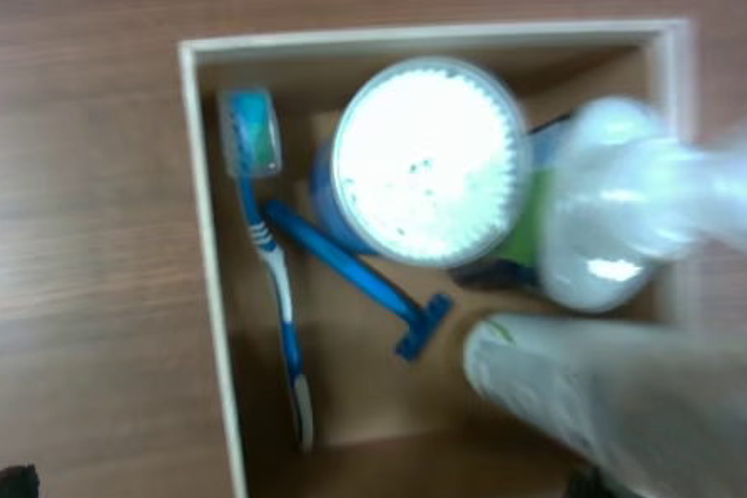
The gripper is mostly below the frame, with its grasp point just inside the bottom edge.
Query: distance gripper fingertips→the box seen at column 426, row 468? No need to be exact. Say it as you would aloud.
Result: One hundred eighty-four millimetres
